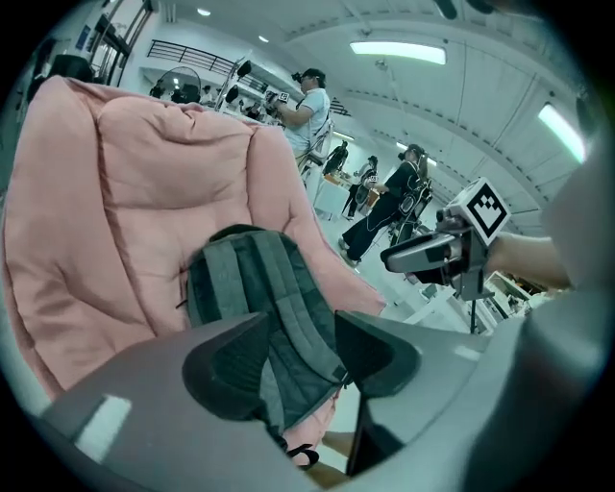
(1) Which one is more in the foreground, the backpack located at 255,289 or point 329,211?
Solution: backpack located at 255,289
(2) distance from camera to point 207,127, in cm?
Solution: 22.6
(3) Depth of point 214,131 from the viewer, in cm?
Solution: 24.5
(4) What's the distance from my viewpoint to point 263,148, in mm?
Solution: 379
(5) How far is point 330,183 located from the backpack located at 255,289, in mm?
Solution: 2222
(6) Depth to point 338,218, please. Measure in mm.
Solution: 2897
